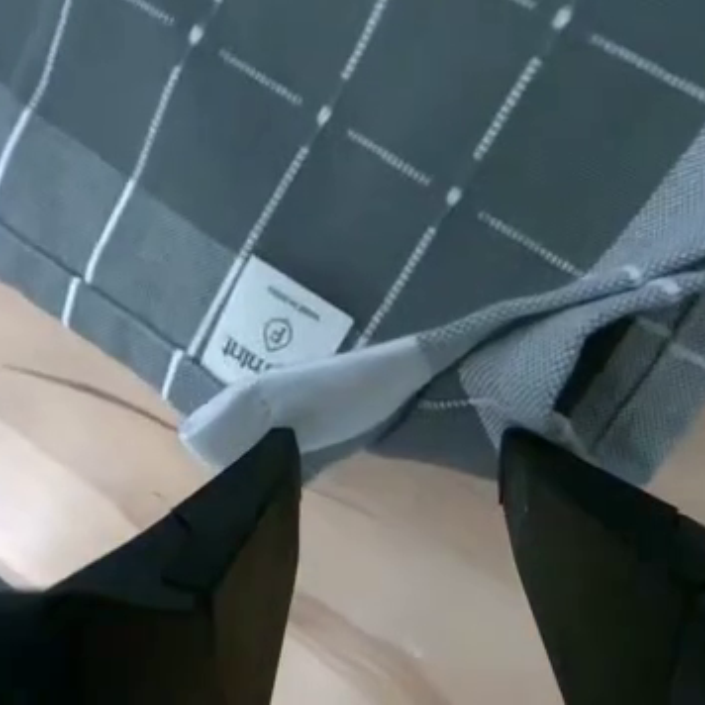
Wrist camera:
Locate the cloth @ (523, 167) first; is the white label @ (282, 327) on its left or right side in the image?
Left.

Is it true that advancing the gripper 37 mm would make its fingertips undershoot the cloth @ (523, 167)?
No.

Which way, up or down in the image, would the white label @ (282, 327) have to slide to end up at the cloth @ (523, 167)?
Up.

